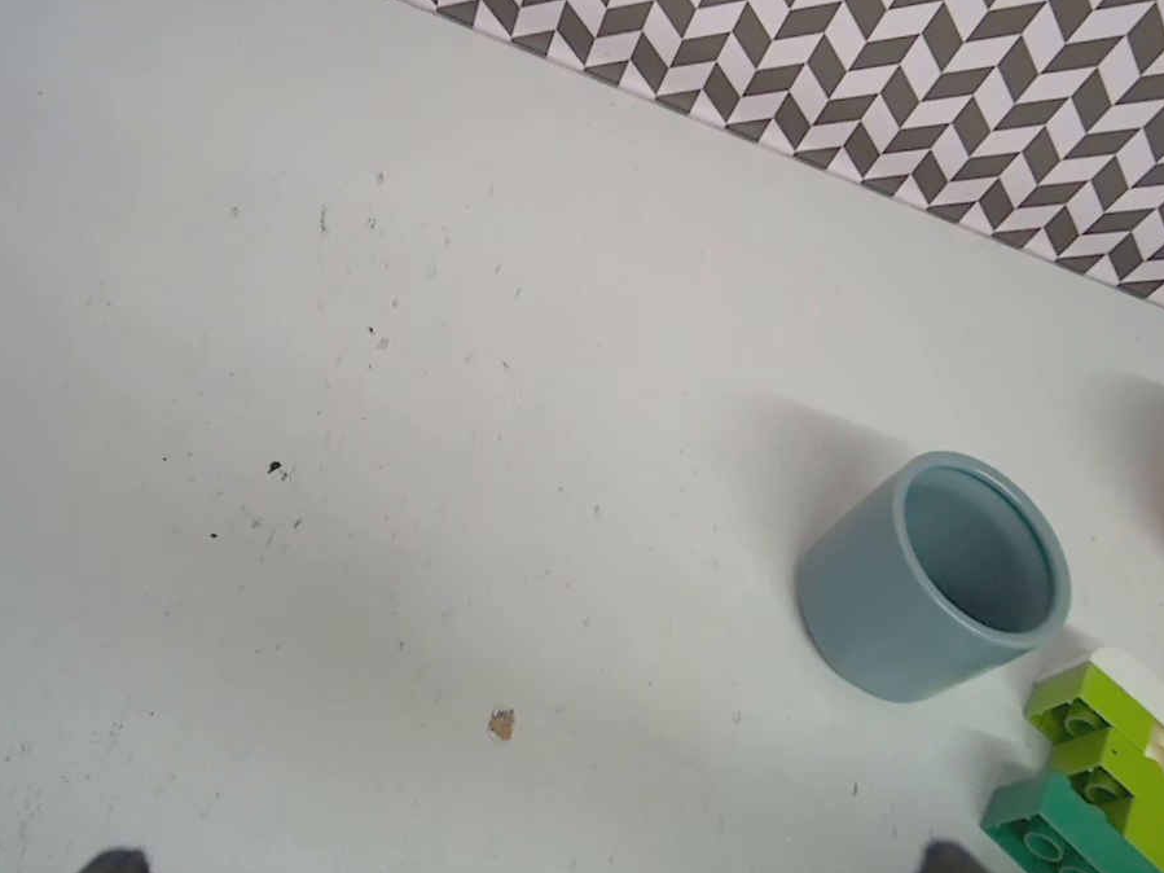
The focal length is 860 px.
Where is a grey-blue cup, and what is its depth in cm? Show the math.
Location: (897, 556)
Edges: (834, 668), (1035, 506)
Size in pixels = √((1035 - 834)² + (668 - 506)²) = 258 px
True size ≈ 10.0 cm
Depth = focal length · true size / size in pixels = 860 · 10.0 / 258 = 33.3 cm
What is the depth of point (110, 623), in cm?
30.3
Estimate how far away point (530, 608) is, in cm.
34.7
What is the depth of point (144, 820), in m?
0.274
